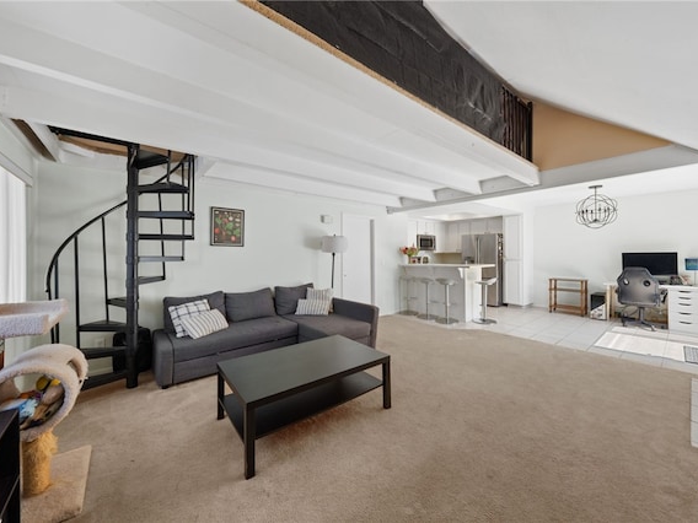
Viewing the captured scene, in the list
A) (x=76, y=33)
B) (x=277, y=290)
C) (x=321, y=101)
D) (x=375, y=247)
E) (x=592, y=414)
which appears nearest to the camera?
(x=76, y=33)

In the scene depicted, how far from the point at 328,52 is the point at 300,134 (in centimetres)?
112

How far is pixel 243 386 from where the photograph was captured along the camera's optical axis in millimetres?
1945

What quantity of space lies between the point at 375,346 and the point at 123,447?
275 centimetres

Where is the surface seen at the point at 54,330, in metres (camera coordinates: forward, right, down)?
(2.95, -2.89, 0.68)

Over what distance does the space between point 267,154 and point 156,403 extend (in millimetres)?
2545

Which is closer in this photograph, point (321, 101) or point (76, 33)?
point (76, 33)

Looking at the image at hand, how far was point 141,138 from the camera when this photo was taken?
234cm

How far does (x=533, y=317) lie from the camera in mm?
5704

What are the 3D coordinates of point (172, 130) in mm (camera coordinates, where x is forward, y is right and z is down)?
(2408, -1427, -1062)

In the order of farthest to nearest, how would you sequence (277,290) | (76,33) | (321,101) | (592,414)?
(277,290) → (592,414) → (321,101) → (76,33)

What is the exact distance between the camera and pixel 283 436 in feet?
6.85

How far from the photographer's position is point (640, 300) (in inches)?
186

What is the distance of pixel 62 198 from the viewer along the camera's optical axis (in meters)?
3.13

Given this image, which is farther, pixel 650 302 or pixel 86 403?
pixel 650 302

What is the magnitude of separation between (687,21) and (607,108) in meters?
1.55

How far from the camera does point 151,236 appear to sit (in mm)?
2970

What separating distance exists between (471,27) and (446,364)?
3.11m

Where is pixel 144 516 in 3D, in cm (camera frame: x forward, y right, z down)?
(147, -101, 126)

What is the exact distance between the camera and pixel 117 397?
2712mm

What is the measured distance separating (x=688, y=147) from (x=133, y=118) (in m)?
4.69

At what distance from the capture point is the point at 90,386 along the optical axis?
2727 millimetres

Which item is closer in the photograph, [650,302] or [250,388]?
[250,388]
